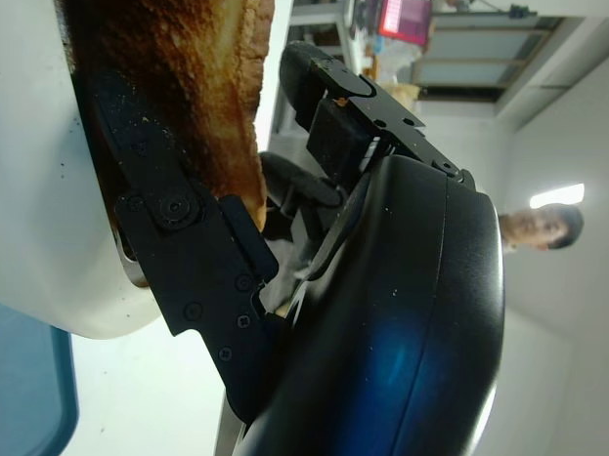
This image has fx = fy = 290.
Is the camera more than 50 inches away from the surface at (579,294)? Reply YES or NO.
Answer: YES
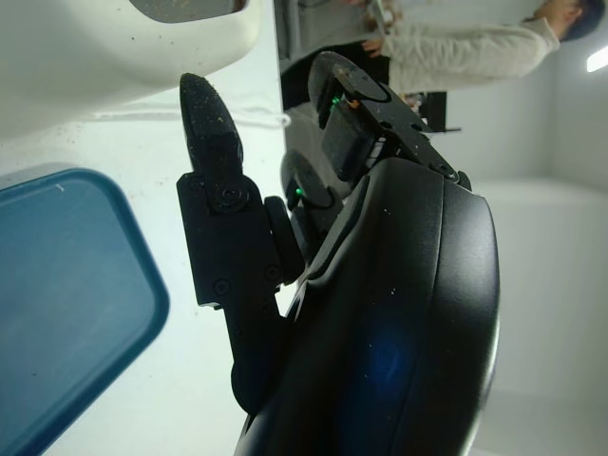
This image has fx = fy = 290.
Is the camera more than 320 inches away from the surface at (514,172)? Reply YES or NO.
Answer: NO
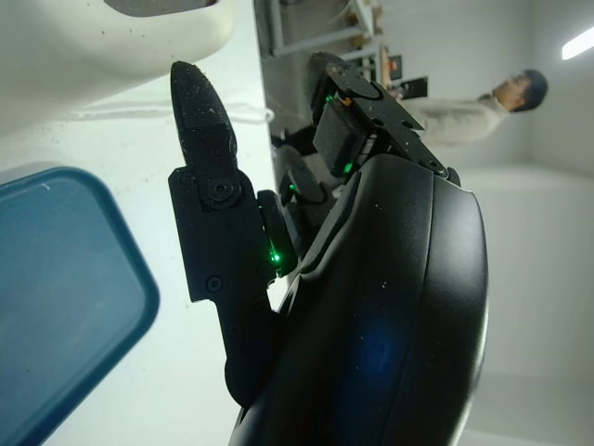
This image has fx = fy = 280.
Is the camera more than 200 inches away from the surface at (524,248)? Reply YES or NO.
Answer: NO
